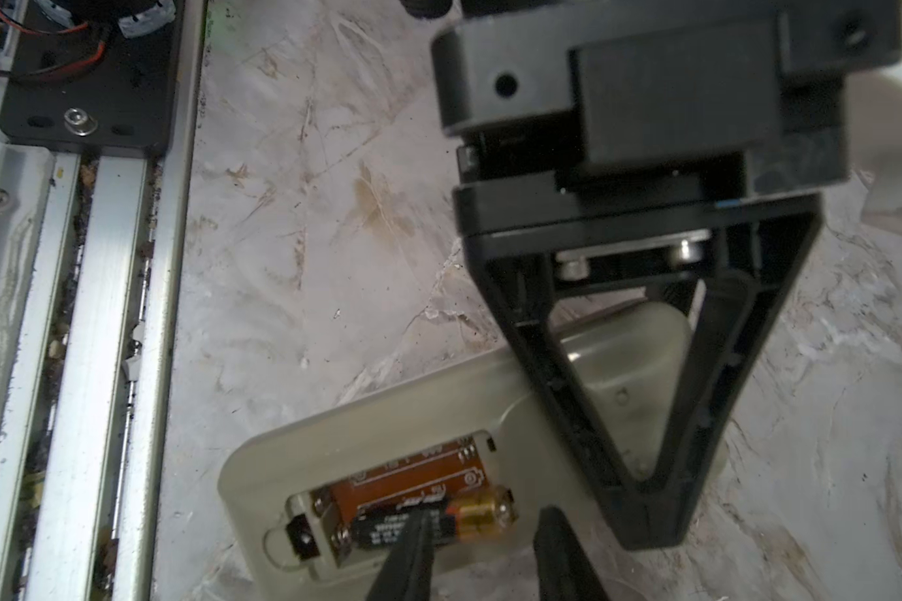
how much distance between gripper fingers and the remote control at (413,430)
[cm] Return JSON.
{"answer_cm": 2.8}
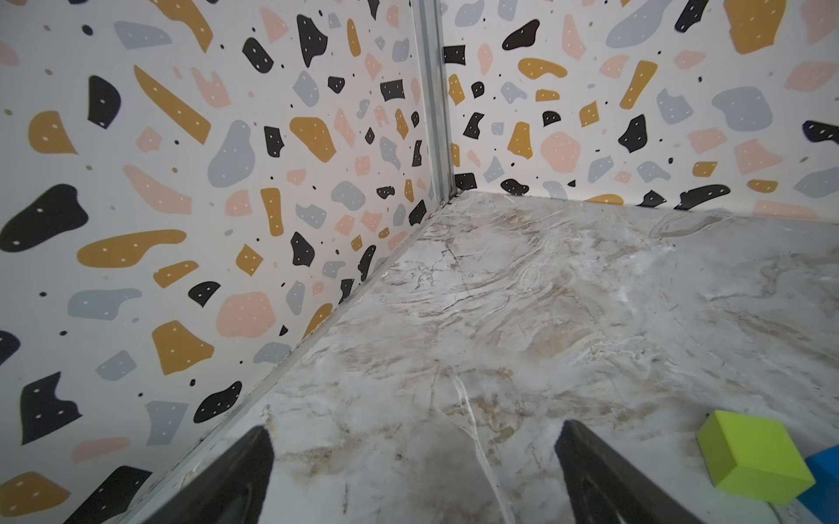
how much distance between gripper fingers and the green cube at (754,455)
[cm] Return JSON.
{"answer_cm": 19.5}
